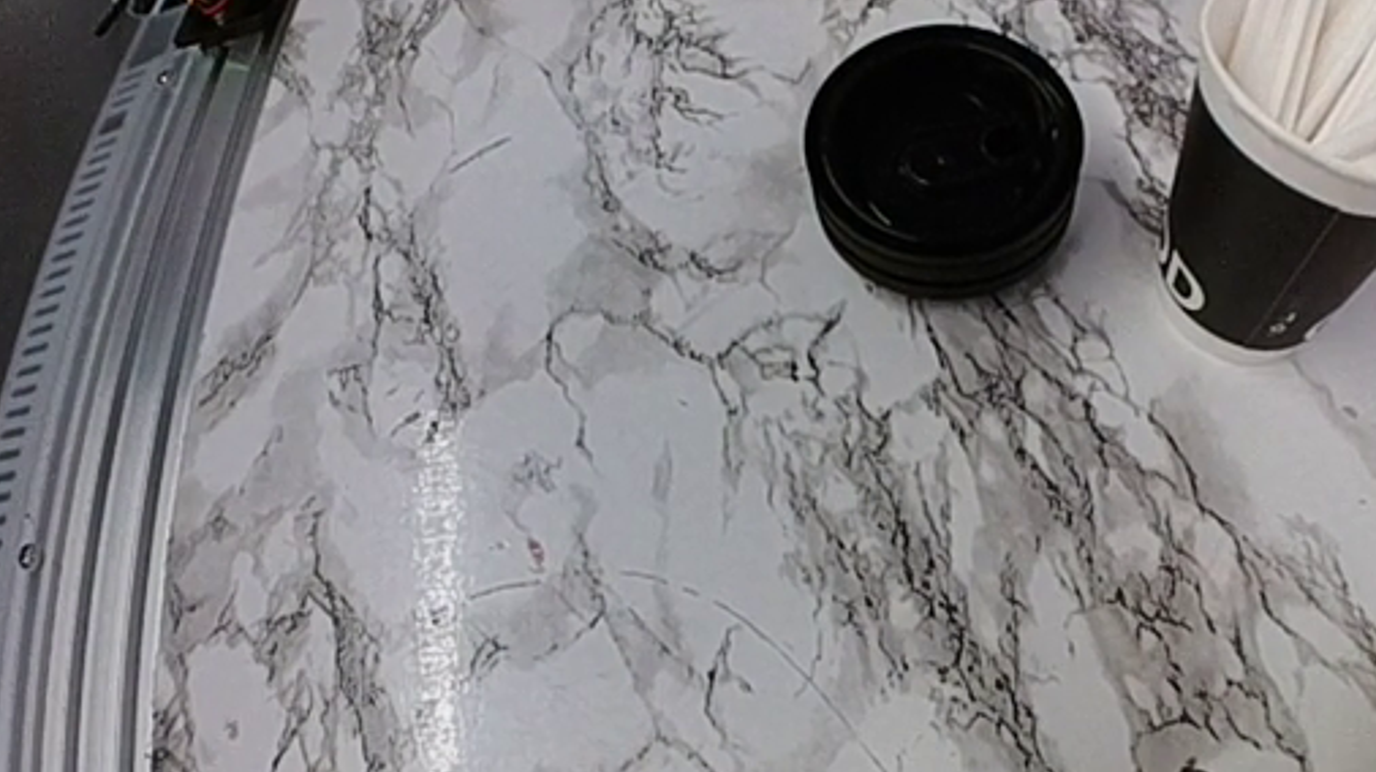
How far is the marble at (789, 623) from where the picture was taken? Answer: 26.3 cm
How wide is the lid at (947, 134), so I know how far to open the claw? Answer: 8.7 cm
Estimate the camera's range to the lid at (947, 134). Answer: 31.0 cm
